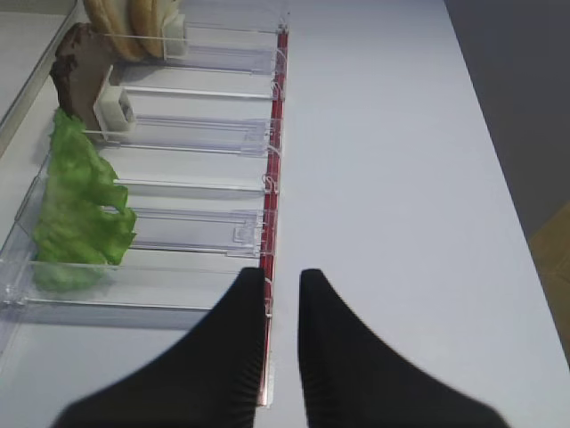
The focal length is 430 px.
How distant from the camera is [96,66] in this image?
0.373 metres

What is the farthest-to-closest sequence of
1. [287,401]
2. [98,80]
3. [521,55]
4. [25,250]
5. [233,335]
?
[521,55]
[98,80]
[25,250]
[287,401]
[233,335]

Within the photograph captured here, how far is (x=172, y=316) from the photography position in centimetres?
30.1

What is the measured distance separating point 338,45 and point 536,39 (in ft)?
1.428

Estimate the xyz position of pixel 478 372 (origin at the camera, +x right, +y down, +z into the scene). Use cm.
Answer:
(12.7, 11.4, 29.1)

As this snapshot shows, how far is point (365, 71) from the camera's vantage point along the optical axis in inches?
18.64

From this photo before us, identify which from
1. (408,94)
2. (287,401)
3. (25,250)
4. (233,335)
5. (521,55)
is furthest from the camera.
(521,55)

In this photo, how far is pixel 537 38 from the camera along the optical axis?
73.0 cm

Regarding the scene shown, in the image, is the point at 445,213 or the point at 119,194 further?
the point at 445,213

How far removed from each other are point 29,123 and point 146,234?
179 mm

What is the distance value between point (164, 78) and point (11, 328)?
27.6 cm

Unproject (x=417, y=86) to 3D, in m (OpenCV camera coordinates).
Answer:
(0.138, -0.122, 0.464)

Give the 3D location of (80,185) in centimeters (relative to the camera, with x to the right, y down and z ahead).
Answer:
(-14.8, -1.1, 31.3)

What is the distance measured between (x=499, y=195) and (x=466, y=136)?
71mm

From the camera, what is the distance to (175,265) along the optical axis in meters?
0.324

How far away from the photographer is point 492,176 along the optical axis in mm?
394

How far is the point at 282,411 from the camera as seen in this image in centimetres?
26.7

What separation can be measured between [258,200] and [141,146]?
124mm

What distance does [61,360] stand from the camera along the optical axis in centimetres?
28.1

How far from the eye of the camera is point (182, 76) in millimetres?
462

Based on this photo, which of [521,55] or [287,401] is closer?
[287,401]

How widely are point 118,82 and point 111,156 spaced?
71 millimetres
